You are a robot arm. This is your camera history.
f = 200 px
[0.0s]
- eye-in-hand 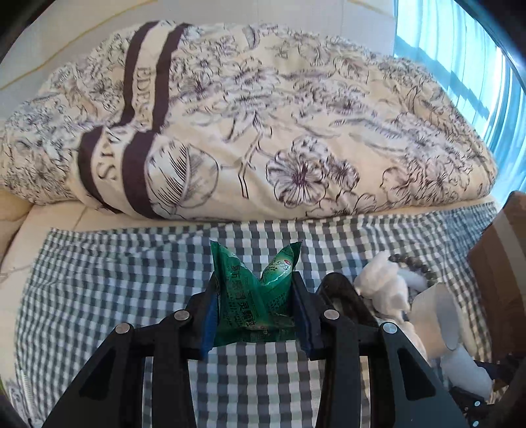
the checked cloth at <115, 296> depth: 19 centimetres.
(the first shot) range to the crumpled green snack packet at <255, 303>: 10 centimetres.
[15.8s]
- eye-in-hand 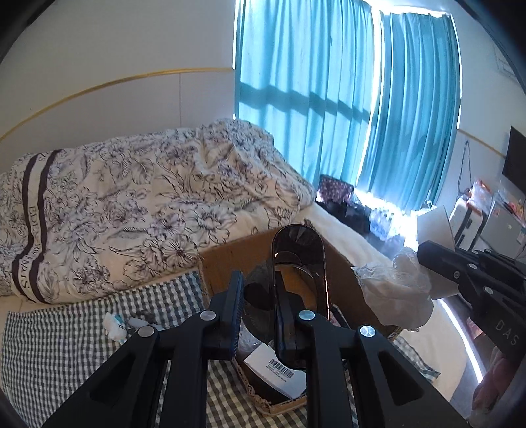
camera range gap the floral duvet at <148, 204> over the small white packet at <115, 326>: 24 centimetres.
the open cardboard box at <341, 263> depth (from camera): 32 centimetres.
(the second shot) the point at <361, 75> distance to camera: 135 centimetres.
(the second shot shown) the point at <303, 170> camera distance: 173 centimetres.
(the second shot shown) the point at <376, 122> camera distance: 170 centimetres.
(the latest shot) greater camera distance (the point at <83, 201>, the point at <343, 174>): The point at <343, 174>.
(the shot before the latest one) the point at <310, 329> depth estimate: 7 centimetres.
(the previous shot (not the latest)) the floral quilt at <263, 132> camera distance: 26 centimetres.
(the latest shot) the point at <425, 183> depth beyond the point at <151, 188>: 86 centimetres.
